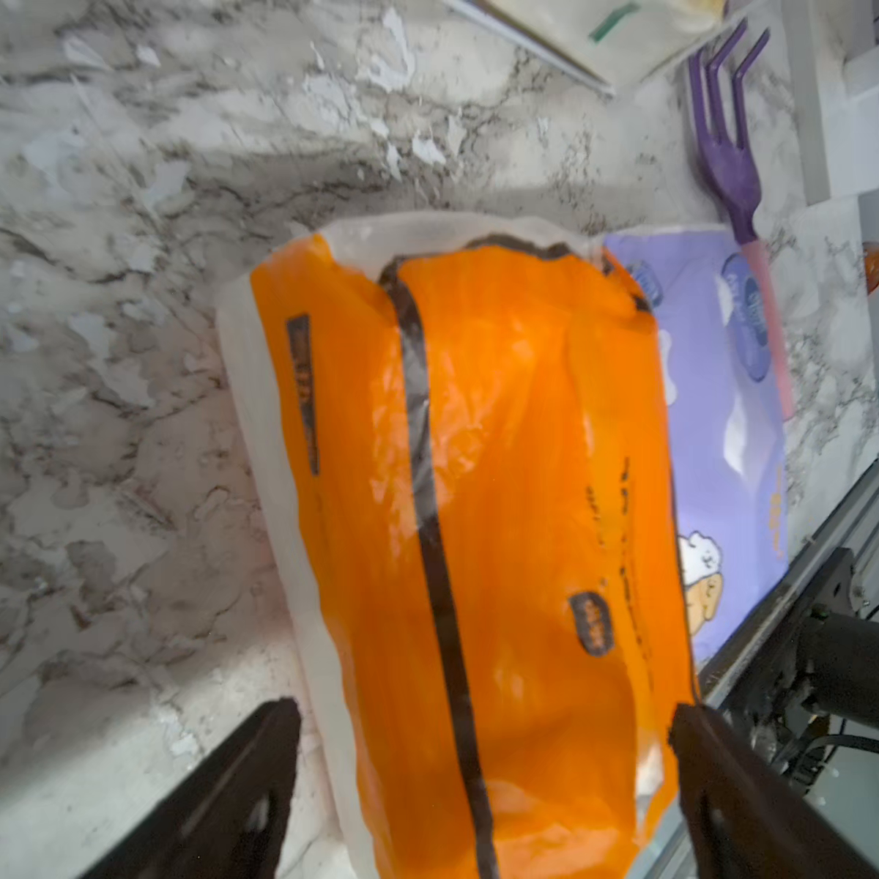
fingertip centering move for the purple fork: 13.7cm right / 10.0cm up.
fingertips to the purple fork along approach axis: 26.0cm.
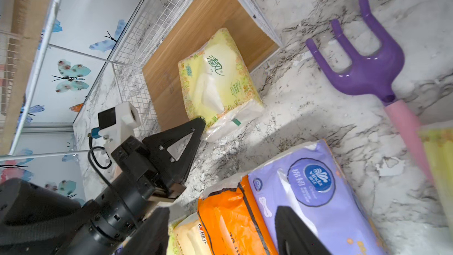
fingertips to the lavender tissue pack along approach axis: 8.5cm.
